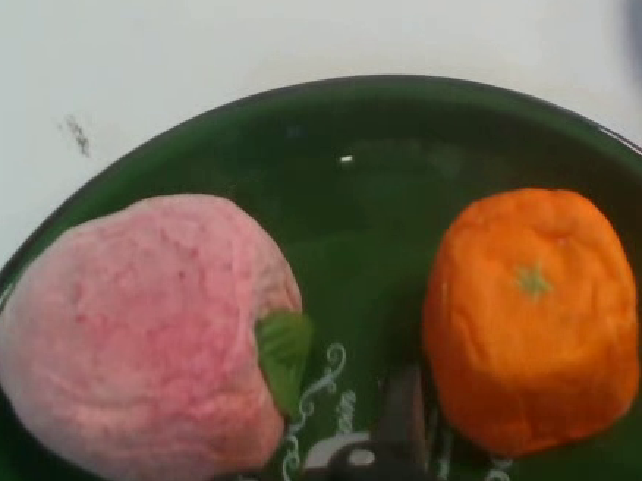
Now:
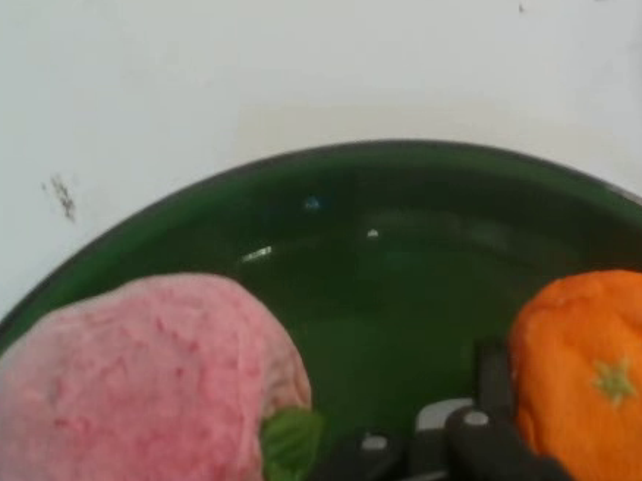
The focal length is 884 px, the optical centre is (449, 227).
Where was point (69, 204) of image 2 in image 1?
[84, 142]
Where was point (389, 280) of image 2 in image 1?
[371, 203]
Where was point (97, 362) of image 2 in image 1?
[110, 268]
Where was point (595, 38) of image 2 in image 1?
out of view
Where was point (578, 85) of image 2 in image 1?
[546, 22]
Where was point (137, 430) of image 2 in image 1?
[147, 323]
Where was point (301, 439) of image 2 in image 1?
[293, 338]
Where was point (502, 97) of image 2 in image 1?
[475, 35]
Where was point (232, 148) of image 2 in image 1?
[226, 89]
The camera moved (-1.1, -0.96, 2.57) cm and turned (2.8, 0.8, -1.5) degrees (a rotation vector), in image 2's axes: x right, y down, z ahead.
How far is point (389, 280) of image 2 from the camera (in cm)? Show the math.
In image 1: (371, 203)
Lens distortion: small
With the camera's turn undone = (371, 203) rotated by (-2.8, -0.8, 1.5) degrees = (359, 244)
Parallax in y = 244 - 280 = -36 px
Pixels from centre = 244 - 227 = 17 px
Depth = (focal length · move down - pixels from centre · move ahead) / parallax = (884 · (-0.96) - 17 · 2.57) / (-36) = (-848.64 - 43.69) / (-36) = -892.33 / (-36) = 24.8 cm
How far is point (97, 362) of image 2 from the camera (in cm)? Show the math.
In image 1: (110, 268)
Lens distortion: small
With the camera's turn undone = (110, 268) rotated by (-2.8, -0.8, 1.5) degrees = (93, 303)
Parallax in y = 303 - 362 = -59 px
Pixels from centre = 303 - 227 = 76 px
Depth = (focal length · move down - pixels from centre · move ahead) / parallax = (884 · (-0.96) - 76 · 2.57) / (-59) = (-848.64 - 195.32) / (-59) = -1043.96 / (-59) = 17.7 cm
